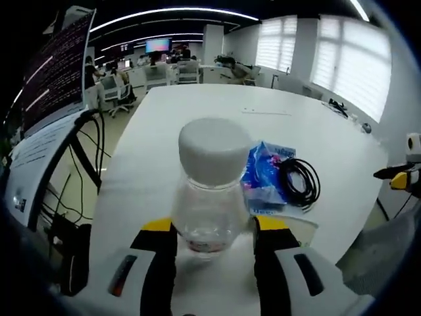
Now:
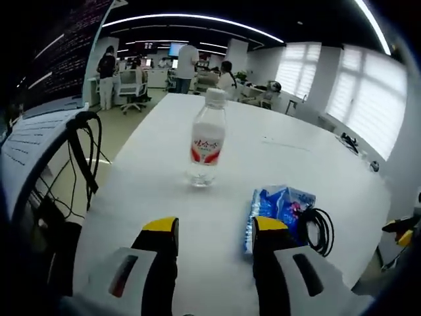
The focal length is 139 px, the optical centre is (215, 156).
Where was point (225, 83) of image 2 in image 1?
[206, 69]
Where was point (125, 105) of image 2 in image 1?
[113, 109]
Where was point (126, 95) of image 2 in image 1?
[111, 99]
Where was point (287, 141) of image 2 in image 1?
[268, 110]
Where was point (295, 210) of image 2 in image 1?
[275, 162]
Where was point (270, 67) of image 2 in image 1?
[248, 46]
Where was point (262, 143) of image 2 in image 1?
[243, 114]
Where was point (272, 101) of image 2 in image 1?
[255, 78]
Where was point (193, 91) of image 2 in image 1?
[176, 82]
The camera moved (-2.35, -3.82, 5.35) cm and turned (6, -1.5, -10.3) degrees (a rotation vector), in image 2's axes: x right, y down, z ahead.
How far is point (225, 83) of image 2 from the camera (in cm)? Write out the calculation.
Same point in image 1: (206, 69)
Lens distortion: too large to triangulate
Depth by eye ≈ 276.1 cm
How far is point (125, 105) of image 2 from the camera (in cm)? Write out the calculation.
Same point in image 1: (113, 109)
Lens distortion: too large to triangulate
Depth by eye ≈ 241.1 cm
